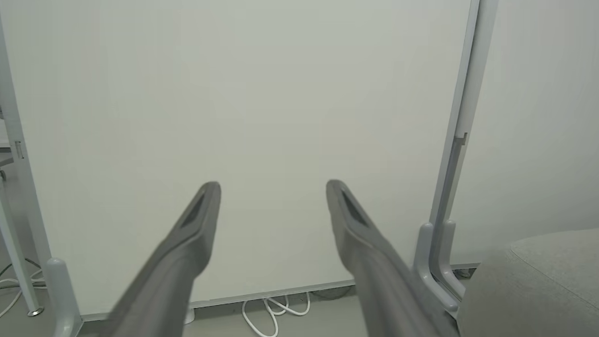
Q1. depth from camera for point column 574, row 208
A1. The depth is 97.3 cm.

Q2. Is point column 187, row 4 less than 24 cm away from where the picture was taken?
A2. No

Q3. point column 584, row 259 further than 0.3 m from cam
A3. Yes

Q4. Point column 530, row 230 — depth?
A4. Roughly 95.2 cm from the viewpoint.

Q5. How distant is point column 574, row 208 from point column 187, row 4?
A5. Roughly 132.5 cm in a straight line.

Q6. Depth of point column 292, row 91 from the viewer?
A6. 61.2 cm or so.

